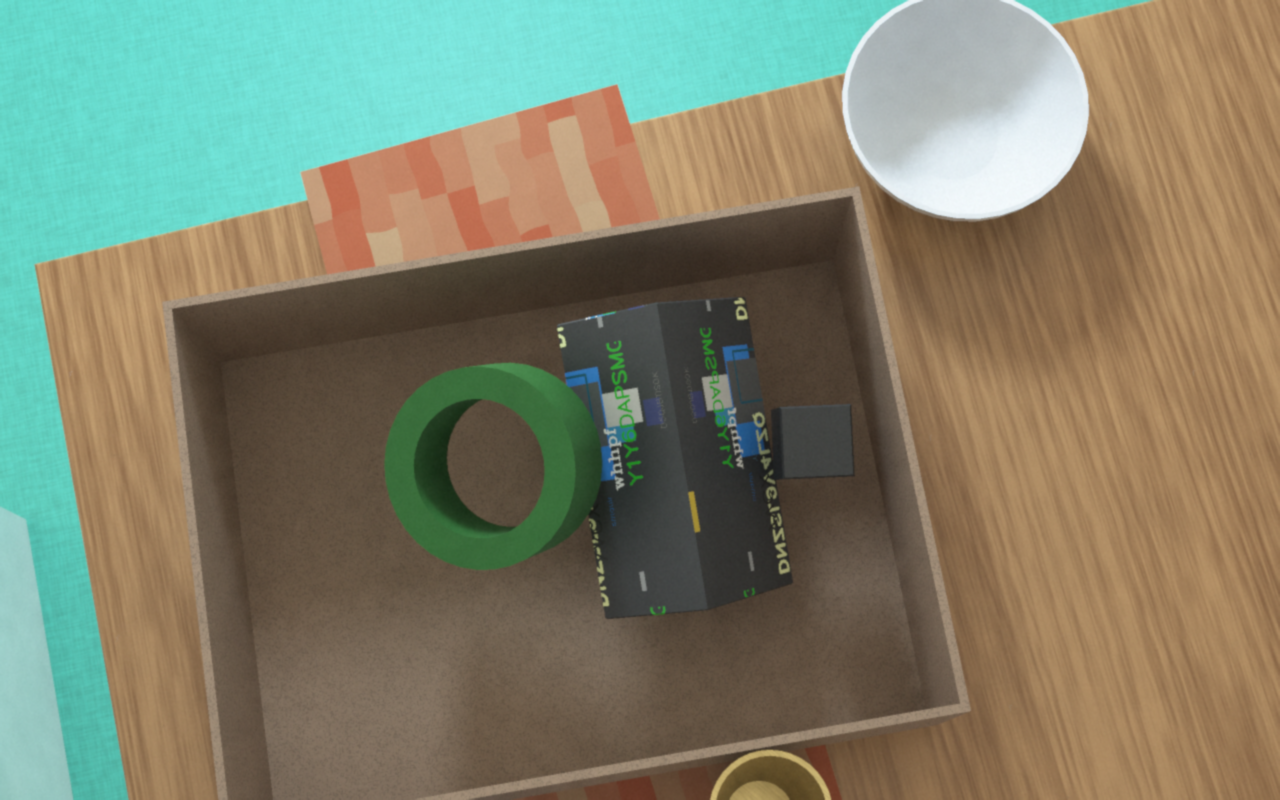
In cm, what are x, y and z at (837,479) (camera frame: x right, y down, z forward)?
(12.1, 4.9, 110.2)

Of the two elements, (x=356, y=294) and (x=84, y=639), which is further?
(x=84, y=639)

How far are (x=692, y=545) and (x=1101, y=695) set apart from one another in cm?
28.5

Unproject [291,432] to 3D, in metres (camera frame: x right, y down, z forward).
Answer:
(-0.216, 0.020, 1.112)

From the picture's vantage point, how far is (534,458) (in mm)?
1107

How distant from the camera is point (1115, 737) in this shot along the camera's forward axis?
1.067 meters

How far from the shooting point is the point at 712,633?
108.0cm

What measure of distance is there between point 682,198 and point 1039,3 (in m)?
0.907

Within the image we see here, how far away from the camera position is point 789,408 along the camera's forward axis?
1001mm

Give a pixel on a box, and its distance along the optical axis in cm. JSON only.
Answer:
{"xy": [678, 457], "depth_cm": 97.2}

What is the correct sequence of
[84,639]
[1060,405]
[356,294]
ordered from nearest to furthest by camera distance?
[356,294], [1060,405], [84,639]

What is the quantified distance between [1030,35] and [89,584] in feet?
3.601

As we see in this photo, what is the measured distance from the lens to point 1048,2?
6.267 ft

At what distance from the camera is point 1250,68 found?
3.831ft

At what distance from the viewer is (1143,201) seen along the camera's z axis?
1.147 metres

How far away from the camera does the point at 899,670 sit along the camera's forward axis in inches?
42.29

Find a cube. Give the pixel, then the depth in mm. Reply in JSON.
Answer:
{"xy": [812, 442], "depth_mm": 1001}

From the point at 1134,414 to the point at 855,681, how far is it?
0.242 metres
